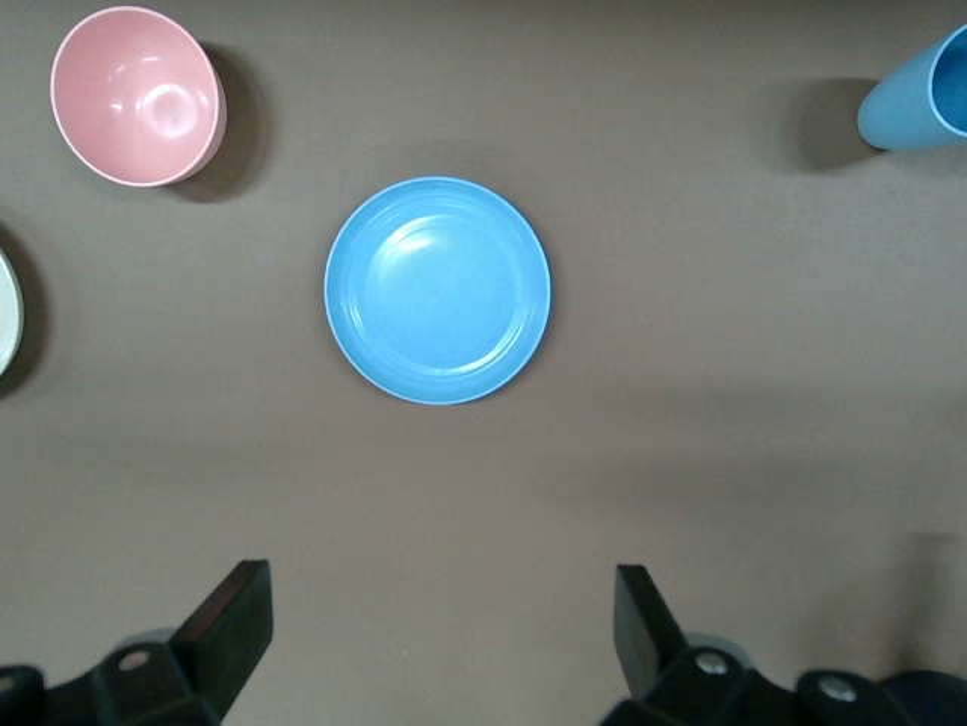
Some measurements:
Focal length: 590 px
If the end effector should aim straight at the blue plate at (437, 291), what in-plane move is needed, in cm? Answer in JSON. Count right and up as positive.
Answer:
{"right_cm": -3.1, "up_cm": 8.4}
Along the approach vector, what's the offset from the TCP to the blue plate at (437, 291), in cm? Answer in JSON.
Answer:
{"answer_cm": 37.8}
